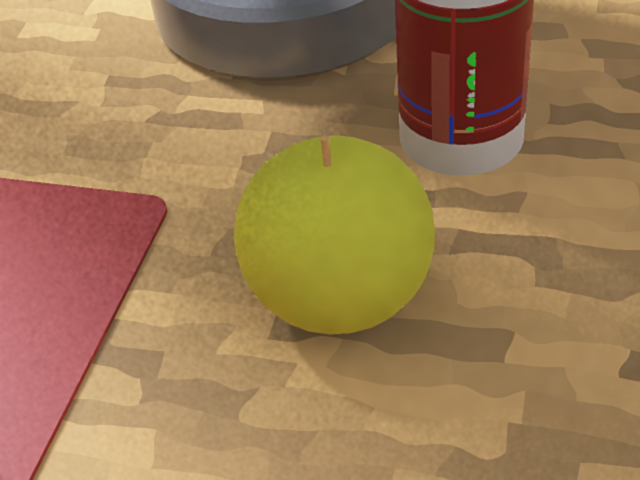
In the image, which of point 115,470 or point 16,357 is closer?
point 115,470

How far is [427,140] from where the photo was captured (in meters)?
0.386

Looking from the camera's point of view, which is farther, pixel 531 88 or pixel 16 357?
pixel 531 88

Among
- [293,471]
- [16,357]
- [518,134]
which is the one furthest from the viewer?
[518,134]

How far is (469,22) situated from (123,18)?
206 millimetres

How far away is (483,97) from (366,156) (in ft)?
0.235

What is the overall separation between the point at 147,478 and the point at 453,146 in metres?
0.163

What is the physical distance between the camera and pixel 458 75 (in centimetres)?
35.9

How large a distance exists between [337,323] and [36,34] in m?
0.250

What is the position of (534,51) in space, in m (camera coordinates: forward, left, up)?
(0.444, -0.092, 0.081)

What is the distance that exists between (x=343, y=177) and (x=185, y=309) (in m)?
0.082

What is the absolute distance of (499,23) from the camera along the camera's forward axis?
0.346 meters

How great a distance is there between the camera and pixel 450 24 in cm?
34.6

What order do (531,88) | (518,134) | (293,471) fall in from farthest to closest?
(531,88), (518,134), (293,471)

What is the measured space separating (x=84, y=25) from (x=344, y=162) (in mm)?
226

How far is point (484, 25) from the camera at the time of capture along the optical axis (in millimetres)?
345

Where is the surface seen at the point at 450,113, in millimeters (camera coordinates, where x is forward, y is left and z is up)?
(372, -47, 45)

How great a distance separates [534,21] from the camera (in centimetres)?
46.0

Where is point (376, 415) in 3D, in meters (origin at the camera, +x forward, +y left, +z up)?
(0.317, -0.017, -0.054)

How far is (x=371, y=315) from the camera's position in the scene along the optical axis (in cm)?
31.5

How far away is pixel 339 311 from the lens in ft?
1.018

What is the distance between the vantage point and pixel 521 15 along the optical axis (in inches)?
13.82

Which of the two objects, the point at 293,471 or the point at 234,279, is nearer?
the point at 293,471
